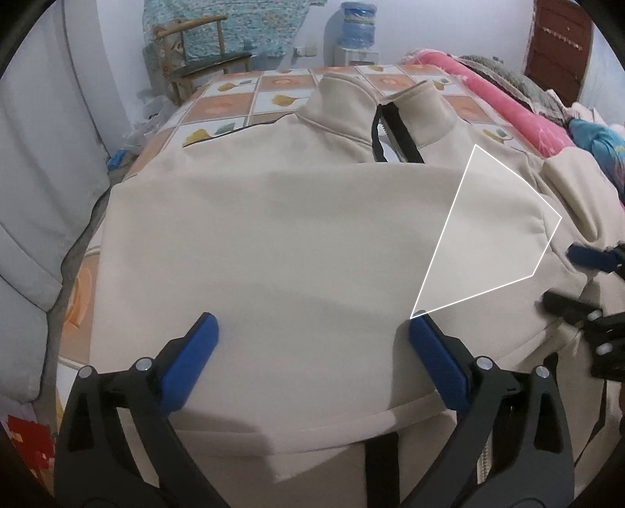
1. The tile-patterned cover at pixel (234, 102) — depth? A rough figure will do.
29 centimetres
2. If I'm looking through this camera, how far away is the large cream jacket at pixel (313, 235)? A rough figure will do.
14 centimetres
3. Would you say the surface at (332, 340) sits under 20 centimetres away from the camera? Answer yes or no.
yes
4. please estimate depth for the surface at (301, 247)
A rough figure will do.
14 centimetres
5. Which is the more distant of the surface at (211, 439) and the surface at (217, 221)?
the surface at (217, 221)
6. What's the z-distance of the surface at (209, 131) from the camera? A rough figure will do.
24 centimetres
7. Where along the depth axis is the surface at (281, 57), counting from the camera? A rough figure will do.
136 centimetres
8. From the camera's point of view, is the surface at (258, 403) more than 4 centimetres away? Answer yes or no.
yes
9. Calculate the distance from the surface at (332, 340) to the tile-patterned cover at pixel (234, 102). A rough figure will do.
34 centimetres
